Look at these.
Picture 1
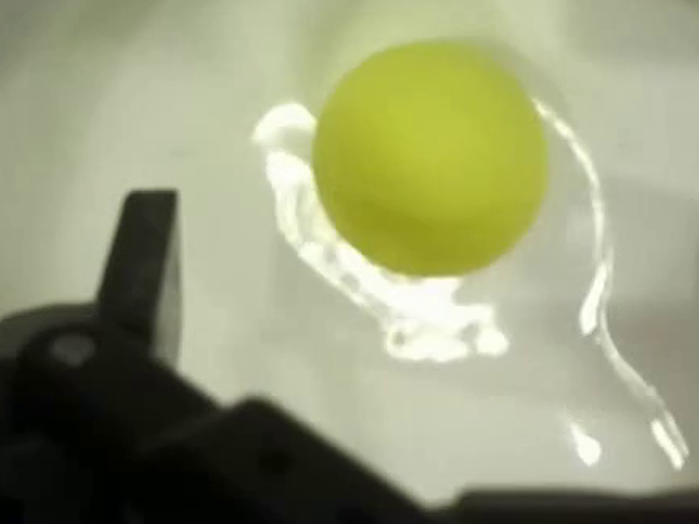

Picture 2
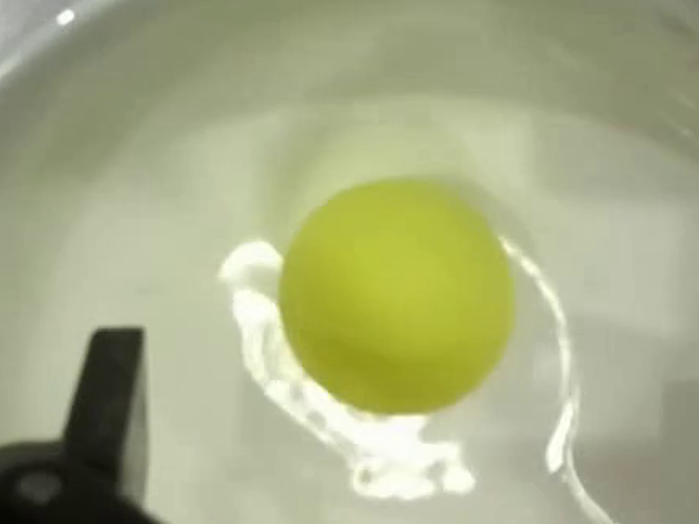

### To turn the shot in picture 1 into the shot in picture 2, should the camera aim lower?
no

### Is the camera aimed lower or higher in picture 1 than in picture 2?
lower

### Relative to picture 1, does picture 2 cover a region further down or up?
up

